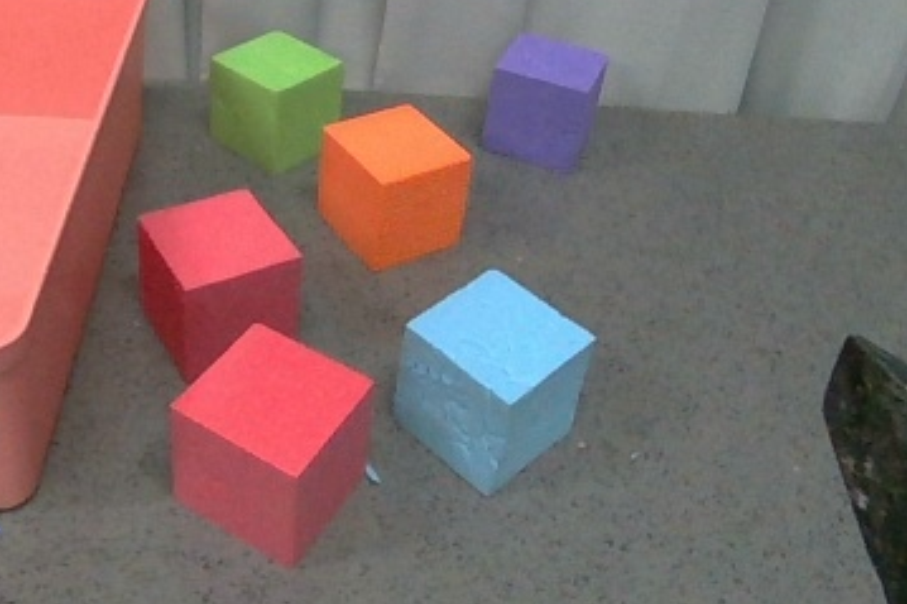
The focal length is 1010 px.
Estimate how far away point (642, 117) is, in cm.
72.1
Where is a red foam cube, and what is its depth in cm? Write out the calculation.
Position in the image: (269, 440)
Edge pixels: (218, 524), (319, 352)
Size in the image = √((319 - 218)² + (524 - 352)²) = 199 px
Physical size ≈ 8.0 cm
Distance from the camera = focal length × physical size / size in the image = 1010 × 8.0 / 199 = 40.6 cm
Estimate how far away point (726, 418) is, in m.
0.481
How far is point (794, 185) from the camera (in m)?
0.659
